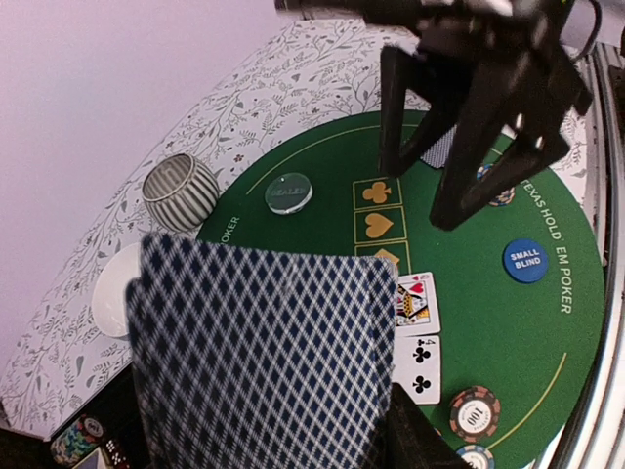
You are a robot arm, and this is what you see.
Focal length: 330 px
Comparing the point at (410,179) with the point at (361,374), the object at greater depth is the point at (410,179).
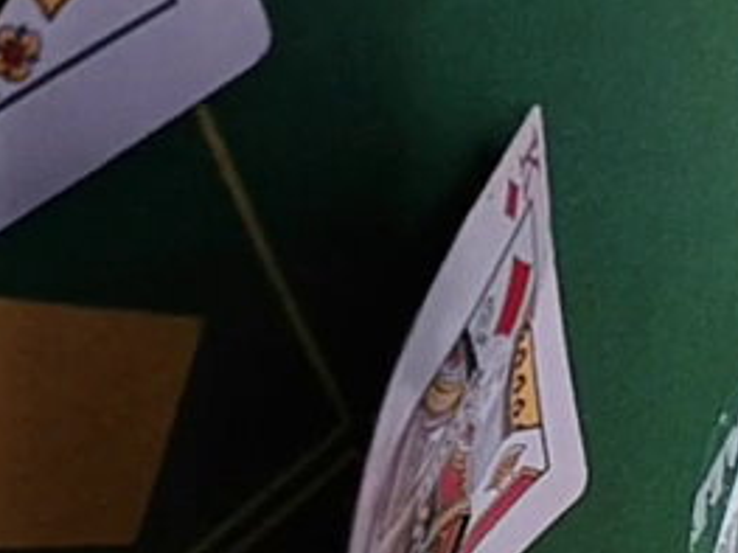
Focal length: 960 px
Comparing the point at (551,304) with the point at (79,296), the object at greater depth is the point at (551,304).
